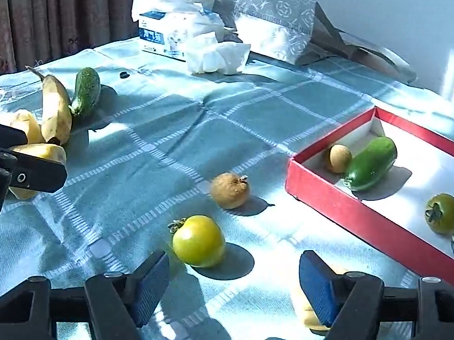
> How wide does the hand have to open to take the small brown fruit near (x=230, y=190)? Answer in a sentence.
A gripper closing on the small brown fruit near (x=230, y=190) needs an opening of about 3.1 centimeters.
> Set the gripper width for the tomato near (x=199, y=245): how wide is it? Answer in a sentence.
To fit around the tomato near (x=199, y=245), the fingers should spread 3.5 centimeters.
> Quick one: depth of the tomato near (x=199, y=245)? Answer in a sentence.
The camera sees the tomato near (x=199, y=245) at a depth of 22.0 centimeters.
> Quick check: how far is the box near (x=367, y=209) from the small brown fruit near (x=230, y=190)? Answer in a sentence.
distance from the box near (x=367, y=209) to the small brown fruit near (x=230, y=190) is roughly 10.5 centimeters
